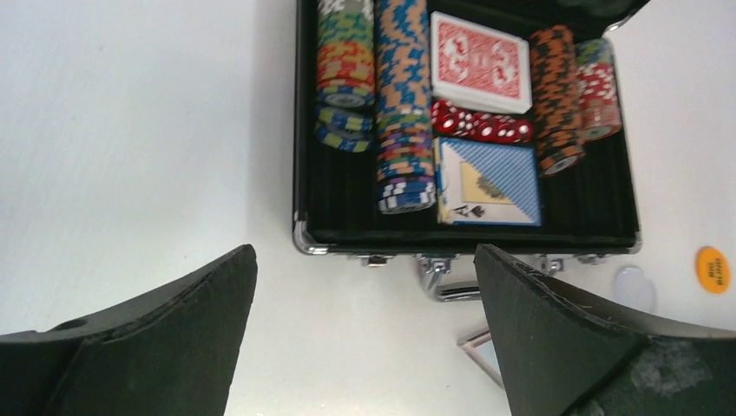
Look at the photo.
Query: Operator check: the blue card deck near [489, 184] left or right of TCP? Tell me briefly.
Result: To center on the blue card deck near [489, 184], the arm must translate right.
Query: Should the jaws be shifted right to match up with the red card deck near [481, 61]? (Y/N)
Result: Y.
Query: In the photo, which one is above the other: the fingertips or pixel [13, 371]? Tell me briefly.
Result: In the photo, the fingertips are above pixel [13, 371].
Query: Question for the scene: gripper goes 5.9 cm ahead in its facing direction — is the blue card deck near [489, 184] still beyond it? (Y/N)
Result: Y.
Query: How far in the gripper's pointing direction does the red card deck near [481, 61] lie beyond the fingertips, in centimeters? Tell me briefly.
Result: The approach-axis offset between the TCP and the red card deck near [481, 61] is 20.3 cm.
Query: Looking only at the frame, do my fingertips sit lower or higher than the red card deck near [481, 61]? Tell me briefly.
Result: The fingertips are lower in the frame.
